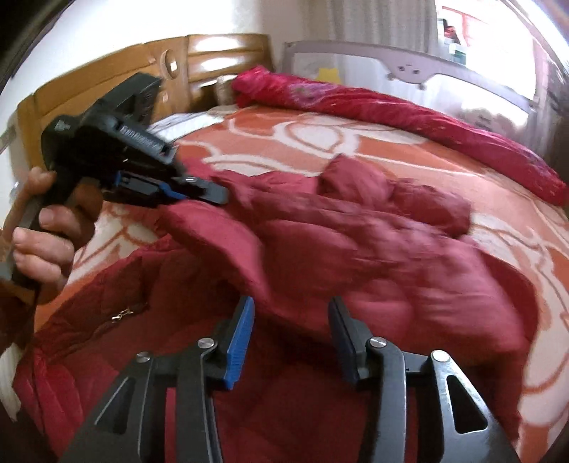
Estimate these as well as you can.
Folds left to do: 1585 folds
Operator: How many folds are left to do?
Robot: There are 1585 folds left to do.
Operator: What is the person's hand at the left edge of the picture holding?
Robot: It is holding a black hand-held gripper.
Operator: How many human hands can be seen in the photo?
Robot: One human hand can be seen.
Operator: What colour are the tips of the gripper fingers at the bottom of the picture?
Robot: Blue
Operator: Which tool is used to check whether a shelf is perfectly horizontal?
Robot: A spirit level
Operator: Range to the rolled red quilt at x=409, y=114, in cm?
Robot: Approx. 65.0 cm
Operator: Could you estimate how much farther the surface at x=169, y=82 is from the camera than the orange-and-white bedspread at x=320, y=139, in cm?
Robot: Approx. 23.7 cm
